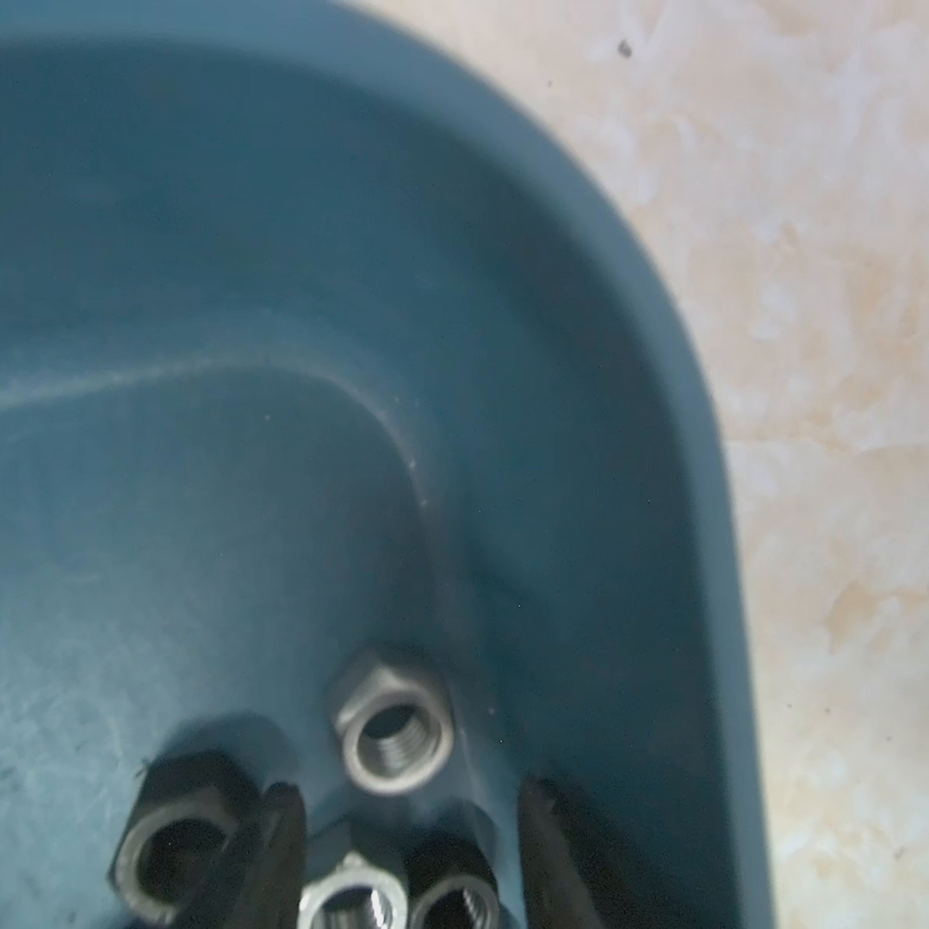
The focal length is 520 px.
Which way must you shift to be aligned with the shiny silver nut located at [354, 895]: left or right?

That's left.

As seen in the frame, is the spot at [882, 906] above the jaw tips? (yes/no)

No.

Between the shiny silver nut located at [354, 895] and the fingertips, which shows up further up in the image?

The fingertips are further up in the image.

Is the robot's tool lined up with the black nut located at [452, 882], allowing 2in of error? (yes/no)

yes

